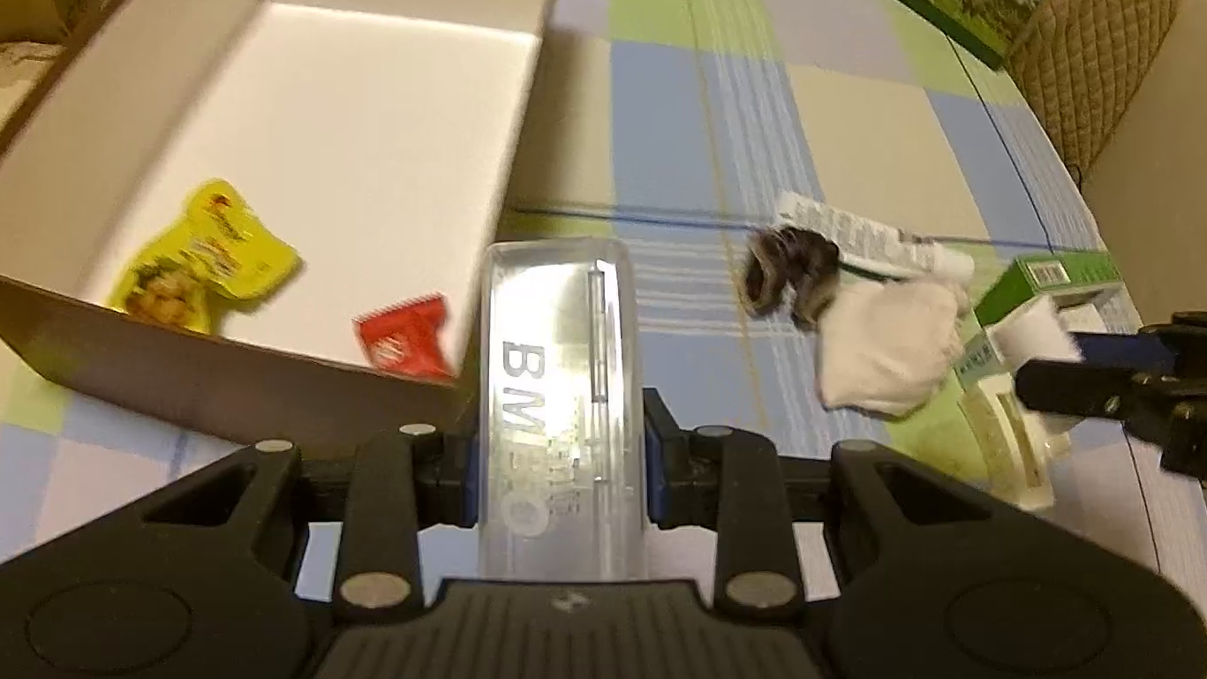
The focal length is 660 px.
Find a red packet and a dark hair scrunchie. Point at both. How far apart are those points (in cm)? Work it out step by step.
Red packet: at (404, 338), depth ~ 30.4 cm
Dark hair scrunchie: at (790, 278), depth ~ 35.1 cm
Gap in the image plane ~ 20.2 cm
Depth gap = 35.1 - 30.4 = 4.7 cm
Distance = sqrt(gap in the image plane**2 + depth gap**2) = sqrt(20.2**2 + 4.7**2) = 20.7 cm
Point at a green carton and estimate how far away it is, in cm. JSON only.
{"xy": [1047, 282], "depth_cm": 33.3}
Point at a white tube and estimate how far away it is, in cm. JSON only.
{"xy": [862, 238], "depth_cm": 39.3}
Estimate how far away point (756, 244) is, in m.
0.351
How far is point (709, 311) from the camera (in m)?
0.358
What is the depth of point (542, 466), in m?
0.108
